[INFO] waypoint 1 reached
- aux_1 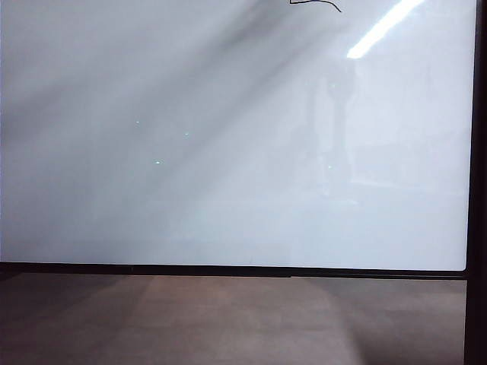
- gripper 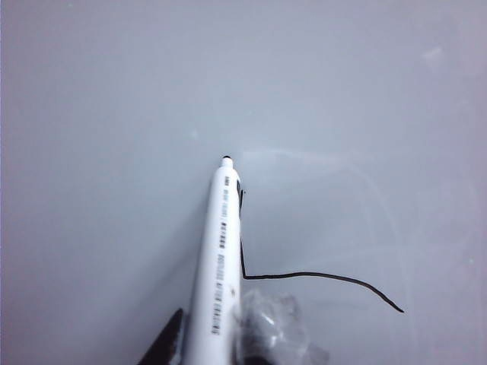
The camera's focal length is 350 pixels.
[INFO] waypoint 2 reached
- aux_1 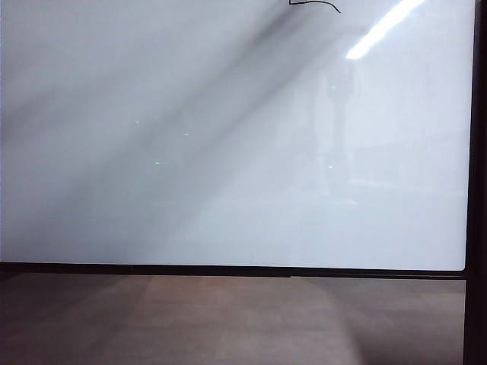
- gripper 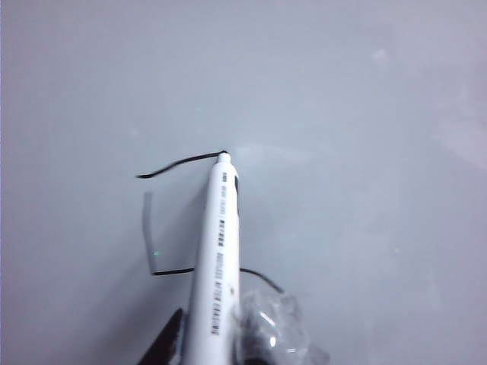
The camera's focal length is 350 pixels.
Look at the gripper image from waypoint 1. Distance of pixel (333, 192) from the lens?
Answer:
18.0 centimeters.
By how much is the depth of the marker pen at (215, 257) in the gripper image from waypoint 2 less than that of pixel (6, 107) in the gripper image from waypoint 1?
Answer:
11.8 centimeters.
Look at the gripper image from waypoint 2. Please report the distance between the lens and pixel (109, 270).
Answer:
21.7 centimeters.
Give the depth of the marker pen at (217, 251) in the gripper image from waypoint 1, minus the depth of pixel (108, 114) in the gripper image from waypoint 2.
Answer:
-9.2 centimeters.
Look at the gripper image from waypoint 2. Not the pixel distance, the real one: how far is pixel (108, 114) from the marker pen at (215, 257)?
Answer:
13.5 centimeters.
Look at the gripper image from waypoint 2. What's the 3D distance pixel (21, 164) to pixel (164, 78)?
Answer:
10.5 centimeters.
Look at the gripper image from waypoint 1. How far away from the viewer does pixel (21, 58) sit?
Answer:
21.7 centimeters.
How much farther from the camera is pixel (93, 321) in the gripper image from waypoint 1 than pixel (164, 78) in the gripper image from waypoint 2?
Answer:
3.2 centimeters.
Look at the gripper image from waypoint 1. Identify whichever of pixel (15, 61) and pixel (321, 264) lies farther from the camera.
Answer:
Pixel (15, 61).
